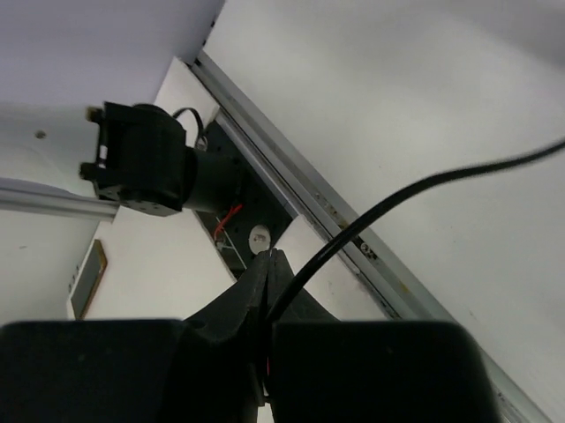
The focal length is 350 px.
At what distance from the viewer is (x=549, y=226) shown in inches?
7.23

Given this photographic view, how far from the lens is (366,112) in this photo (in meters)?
0.278

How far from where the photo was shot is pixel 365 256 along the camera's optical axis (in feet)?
0.857

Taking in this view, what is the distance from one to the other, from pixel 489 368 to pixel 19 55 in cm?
60.7

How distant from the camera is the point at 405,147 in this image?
0.819ft

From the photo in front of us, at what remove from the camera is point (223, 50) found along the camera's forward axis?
0.453 meters

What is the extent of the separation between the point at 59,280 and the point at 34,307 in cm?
9.1

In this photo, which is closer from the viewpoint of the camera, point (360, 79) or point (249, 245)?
point (360, 79)

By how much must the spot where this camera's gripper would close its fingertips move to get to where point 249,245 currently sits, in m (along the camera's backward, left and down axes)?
(-0.202, 0.030, 0.012)

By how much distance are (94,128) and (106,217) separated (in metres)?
0.416

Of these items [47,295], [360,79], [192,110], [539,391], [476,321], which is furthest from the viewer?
[47,295]

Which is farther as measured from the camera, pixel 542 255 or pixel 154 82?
pixel 154 82

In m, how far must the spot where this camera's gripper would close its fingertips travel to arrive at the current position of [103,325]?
0.116

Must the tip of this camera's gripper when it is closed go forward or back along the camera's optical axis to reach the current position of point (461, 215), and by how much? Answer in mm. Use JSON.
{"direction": "forward", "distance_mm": 67}

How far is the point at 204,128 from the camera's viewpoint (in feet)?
1.460

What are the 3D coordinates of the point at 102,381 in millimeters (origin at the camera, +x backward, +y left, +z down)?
(-30, 16, 15)

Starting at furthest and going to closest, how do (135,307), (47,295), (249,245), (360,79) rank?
(47,295)
(135,307)
(249,245)
(360,79)

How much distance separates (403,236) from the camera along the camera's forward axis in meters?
0.242

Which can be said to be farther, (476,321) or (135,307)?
(135,307)

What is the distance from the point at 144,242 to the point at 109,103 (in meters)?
0.314

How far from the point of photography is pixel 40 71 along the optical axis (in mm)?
475

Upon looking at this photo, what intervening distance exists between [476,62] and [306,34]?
0.175 metres

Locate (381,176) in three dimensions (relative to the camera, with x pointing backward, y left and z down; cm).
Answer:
(-26.0, -7.3, -2.8)

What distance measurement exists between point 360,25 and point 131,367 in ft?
1.067

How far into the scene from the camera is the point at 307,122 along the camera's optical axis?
32.4cm

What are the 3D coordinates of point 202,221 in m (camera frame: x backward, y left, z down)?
(-0.430, 0.100, 0.009)

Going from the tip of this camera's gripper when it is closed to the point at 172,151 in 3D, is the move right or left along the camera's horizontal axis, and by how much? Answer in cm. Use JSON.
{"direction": "left", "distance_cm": 8.8}
